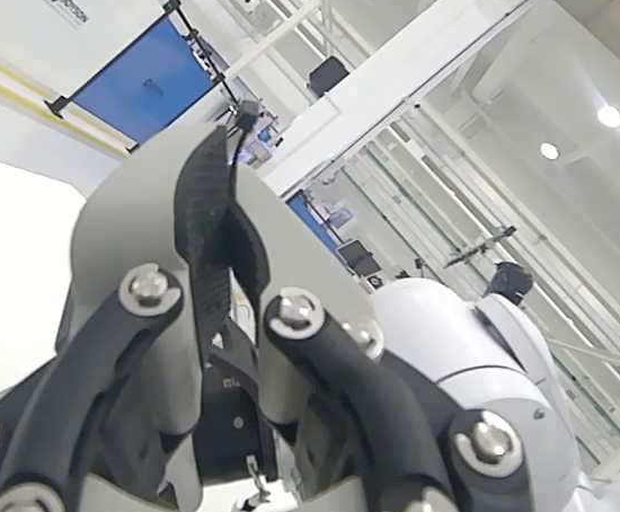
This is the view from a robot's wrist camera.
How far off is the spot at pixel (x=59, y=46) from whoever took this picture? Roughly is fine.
Looks like 303 cm.
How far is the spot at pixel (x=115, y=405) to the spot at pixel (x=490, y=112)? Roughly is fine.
The distance is about 650 cm.
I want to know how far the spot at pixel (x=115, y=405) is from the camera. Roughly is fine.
8 cm.
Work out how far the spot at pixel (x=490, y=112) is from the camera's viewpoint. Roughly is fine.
Maybe 606 cm.
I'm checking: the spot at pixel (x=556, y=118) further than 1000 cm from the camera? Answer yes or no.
No
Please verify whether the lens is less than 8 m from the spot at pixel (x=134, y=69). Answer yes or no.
Yes
